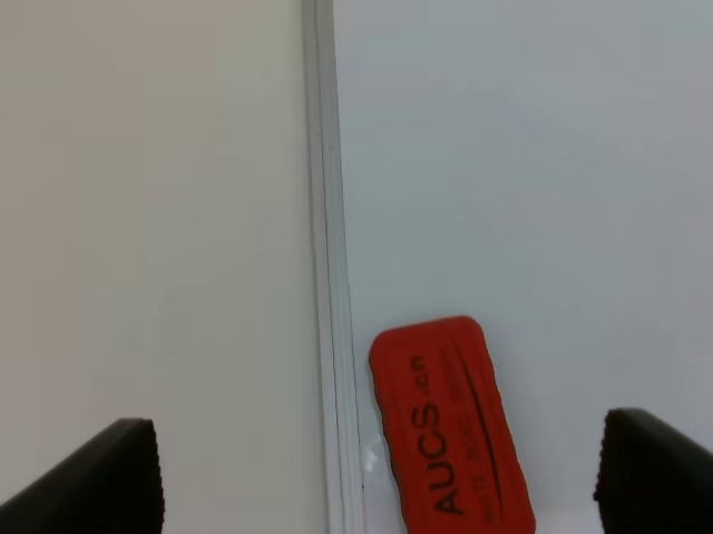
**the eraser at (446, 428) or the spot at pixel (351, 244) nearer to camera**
the eraser at (446, 428)

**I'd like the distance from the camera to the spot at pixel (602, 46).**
0.398 m

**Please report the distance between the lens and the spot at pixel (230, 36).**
0.388 m

